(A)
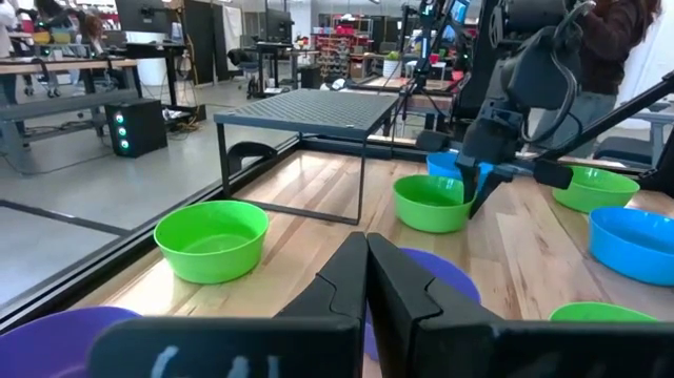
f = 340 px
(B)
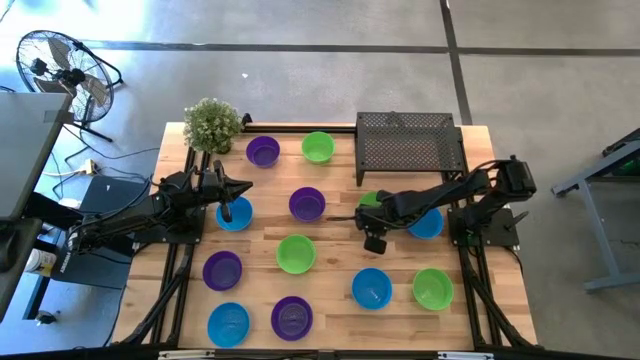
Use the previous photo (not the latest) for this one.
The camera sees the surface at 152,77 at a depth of 377.6 cm.
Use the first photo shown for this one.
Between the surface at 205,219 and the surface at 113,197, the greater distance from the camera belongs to the surface at 113,197.
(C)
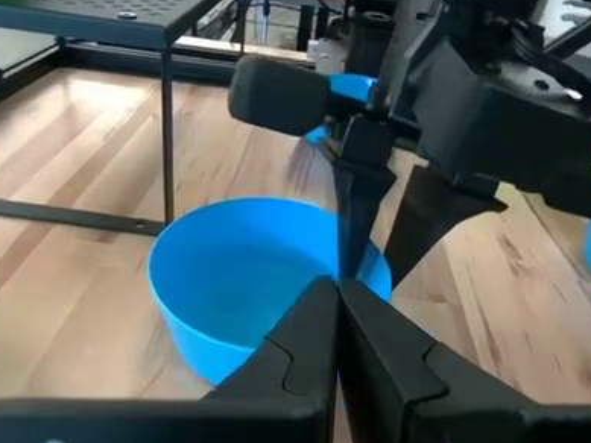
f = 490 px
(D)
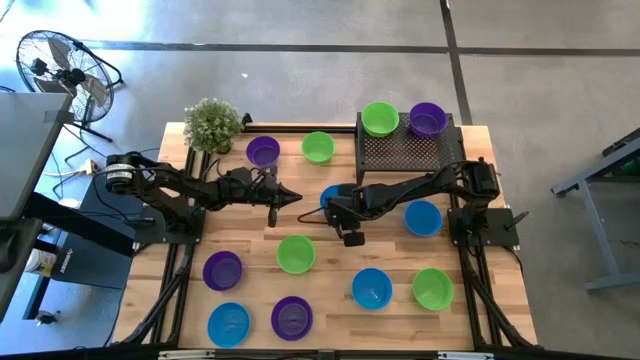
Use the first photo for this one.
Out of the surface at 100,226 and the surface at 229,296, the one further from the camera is the surface at 100,226.
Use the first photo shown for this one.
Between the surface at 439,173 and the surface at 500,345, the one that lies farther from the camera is the surface at 439,173.
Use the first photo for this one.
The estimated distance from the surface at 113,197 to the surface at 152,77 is 202.4 cm.
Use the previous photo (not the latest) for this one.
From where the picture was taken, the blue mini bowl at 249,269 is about 28.8 cm away.
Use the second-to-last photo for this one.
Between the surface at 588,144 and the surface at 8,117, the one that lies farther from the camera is the surface at 8,117.
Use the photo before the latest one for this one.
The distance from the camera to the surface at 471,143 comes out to 16.2 cm.
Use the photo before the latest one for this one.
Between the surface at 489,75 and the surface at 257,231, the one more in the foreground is the surface at 489,75.
